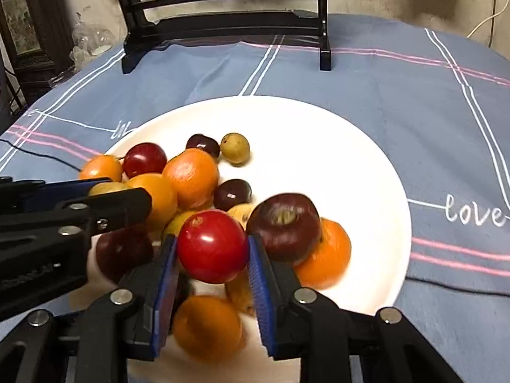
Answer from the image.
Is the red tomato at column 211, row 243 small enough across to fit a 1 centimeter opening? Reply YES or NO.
NO
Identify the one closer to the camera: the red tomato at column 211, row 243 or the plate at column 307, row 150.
red tomato
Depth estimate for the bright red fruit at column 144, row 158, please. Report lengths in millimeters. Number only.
229
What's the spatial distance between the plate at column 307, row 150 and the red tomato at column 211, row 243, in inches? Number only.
6.6
